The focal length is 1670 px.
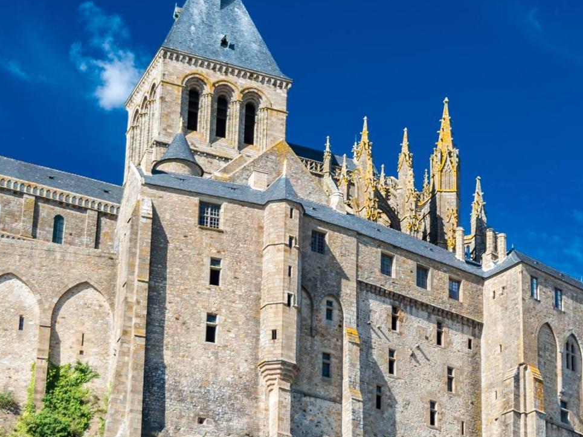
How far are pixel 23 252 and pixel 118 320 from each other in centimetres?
536

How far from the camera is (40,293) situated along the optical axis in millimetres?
70103

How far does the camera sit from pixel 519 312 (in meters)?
74.2

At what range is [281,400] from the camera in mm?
66545

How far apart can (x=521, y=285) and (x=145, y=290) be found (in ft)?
59.0

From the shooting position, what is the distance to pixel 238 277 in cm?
6907

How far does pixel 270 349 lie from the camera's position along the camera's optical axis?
6733 centimetres

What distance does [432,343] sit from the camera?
2903 inches

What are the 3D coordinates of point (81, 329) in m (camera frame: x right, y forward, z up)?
(-8.79, 70.15, -4.64)

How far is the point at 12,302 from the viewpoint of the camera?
69950 millimetres

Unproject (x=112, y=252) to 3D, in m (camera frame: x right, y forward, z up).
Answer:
(-7.73, 72.38, -1.48)

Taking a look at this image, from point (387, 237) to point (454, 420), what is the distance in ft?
29.1

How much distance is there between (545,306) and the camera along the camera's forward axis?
248 ft

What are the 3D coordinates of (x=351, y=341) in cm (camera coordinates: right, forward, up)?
(253, 6994, -515)

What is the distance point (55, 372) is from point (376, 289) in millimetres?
14260

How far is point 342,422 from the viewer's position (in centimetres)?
6832

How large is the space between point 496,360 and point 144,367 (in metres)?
17.2

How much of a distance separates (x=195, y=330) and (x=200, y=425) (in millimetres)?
4084
